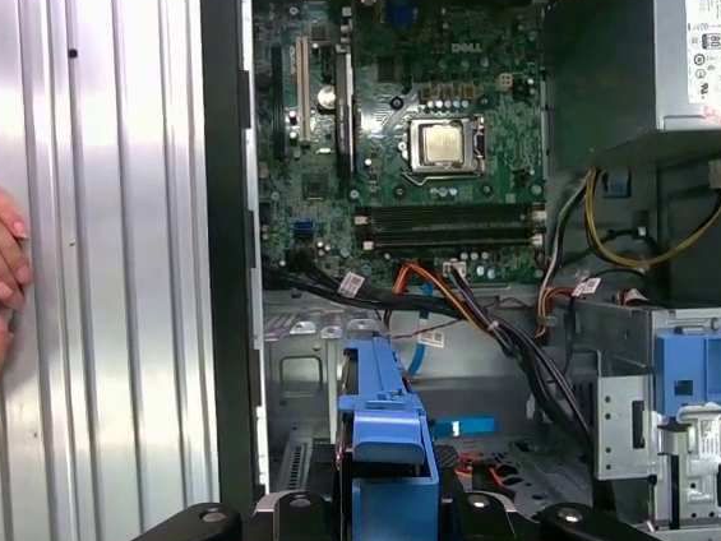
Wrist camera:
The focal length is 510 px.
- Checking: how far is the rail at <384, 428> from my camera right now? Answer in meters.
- 0.125 m or so.
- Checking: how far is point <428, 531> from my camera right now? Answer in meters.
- 0.118 m or so.
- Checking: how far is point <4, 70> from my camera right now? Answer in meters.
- 0.432 m or so.
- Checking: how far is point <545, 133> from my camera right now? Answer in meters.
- 0.446 m or so.
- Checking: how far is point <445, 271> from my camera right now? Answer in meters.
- 0.413 m or so.
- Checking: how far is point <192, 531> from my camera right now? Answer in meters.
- 0.101 m or so.
